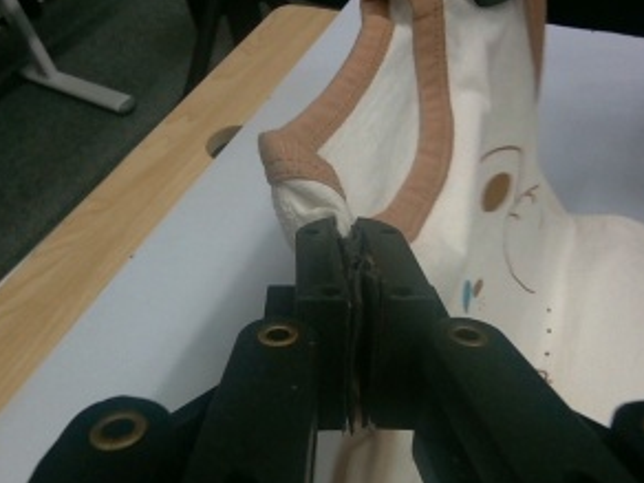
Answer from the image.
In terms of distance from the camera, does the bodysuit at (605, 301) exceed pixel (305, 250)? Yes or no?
yes
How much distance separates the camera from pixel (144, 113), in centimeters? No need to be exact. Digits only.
150
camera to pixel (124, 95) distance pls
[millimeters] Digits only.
1498
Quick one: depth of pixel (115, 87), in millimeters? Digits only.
1595
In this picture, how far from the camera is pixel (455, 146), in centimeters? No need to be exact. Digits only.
17
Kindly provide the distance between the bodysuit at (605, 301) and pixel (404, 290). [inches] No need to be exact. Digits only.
10
